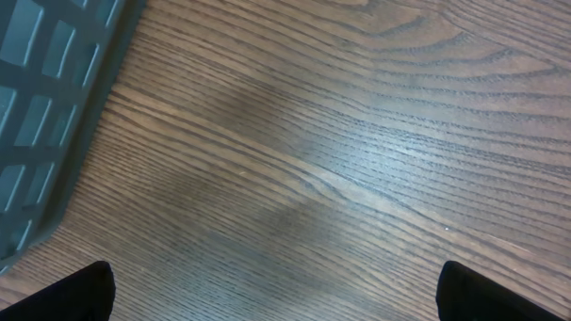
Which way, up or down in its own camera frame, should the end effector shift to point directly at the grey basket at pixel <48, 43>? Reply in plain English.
Camera frame says up.
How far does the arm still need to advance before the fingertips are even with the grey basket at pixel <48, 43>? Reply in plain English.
Estimated 3.0 in.
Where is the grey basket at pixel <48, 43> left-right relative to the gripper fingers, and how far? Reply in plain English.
Best guess: 4.0 in to the left.
